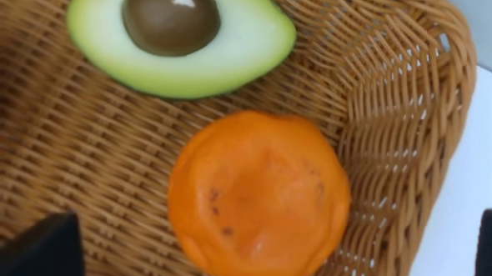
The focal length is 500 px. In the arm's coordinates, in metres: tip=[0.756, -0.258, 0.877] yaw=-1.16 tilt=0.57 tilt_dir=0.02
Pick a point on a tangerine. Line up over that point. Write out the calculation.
Tangerine: pixel (258, 198)
Going straight down, the gripper lands at: (236, 217)
Offset right in the picture: about 0.009 m
Offset up in the picture: about 0.007 m
Picture right, in the arm's axes = (cos(yaw), sin(yaw)) = (cos(-1.16), sin(-1.16)) = (0.399, -0.917)
Picture up, in the arm's axes = (-sin(yaw), cos(yaw)) = (0.917, 0.399)
Move = offset right * picture right + offset up * picture up = 0.009 * (0.399, -0.917) + 0.007 * (0.917, 0.399) = (0.010, -0.005) m
New position = tip + move = (0.756, -0.258) + (0.010, -0.005) = (0.766, -0.263) m
Length of the move = sqrt(0.010^2 + (-0.005)^2) = 0.011 m
Already lined up (within 0.02 m)? 0.011 < 0.02, so yes
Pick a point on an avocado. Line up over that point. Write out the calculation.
Avocado: pixel (180, 23)
Going straight down, the gripper lands at: (236, 217)
Offset right in the picture: about -0.021 m
Offset up in the picture: about 0.075 m
Picture right, in the arm's axes = (cos(yaw), sin(yaw)) = (cos(-1.16), sin(-1.16)) = (0.399, -0.917)
Picture up, in the arm's axes = (-sin(yaw), cos(yaw)) = (0.917, 0.399)
Move = offset right * picture right + offset up * picture up = -0.021 * (0.399, -0.917) + 0.075 * (0.917, 0.399) = (0.060, 0.049) m
New position = tip + move = (0.756, -0.258) + (0.060, 0.049) = (0.816, -0.209) m
Length of the move = sqrt(0.060^2 + 0.049^2) = 0.077 m
Already lined up (within 0.02 m)? 0.077 >= 0.02, so no
